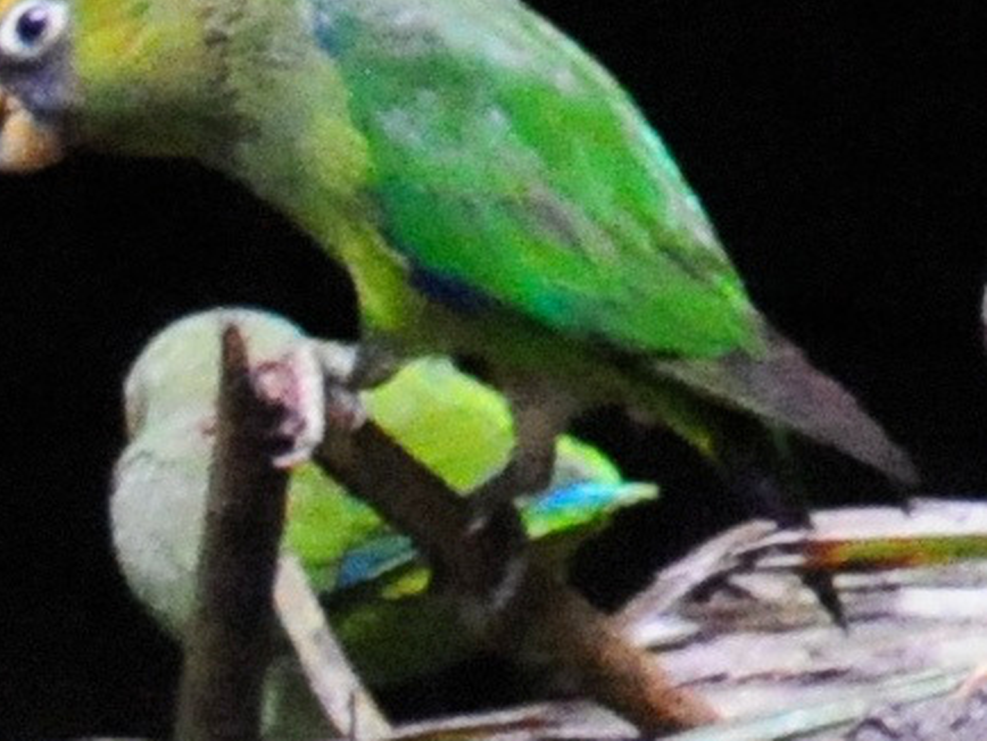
the twig at <494, 585> camera range:
55.8 cm
the green parrot at <412, 169> distance to camera:
58.3 cm
measured distance the surface at <474, 139> to the green parrot at <412, 169>:
1.2 cm
sensor-to-surface at <510, 301> distance:
57.8 cm
the surface at <314, 198> camera range:
58.4 cm
the surface at <48, 60> z-depth:
57.5 cm
camera depth of the surface at <474, 139>:
58.7 cm
